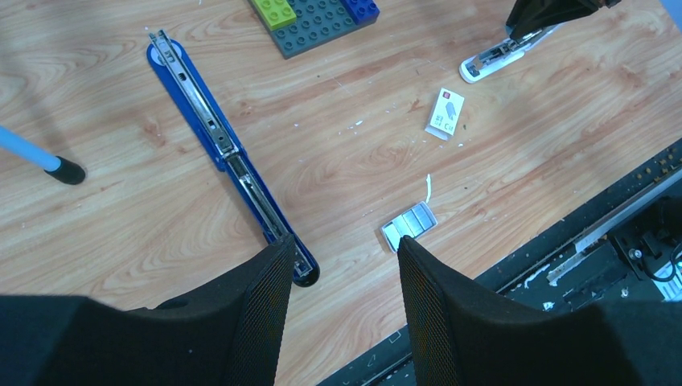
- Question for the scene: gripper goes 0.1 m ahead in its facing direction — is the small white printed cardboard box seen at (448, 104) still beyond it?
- Yep.
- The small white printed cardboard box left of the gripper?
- Nope.
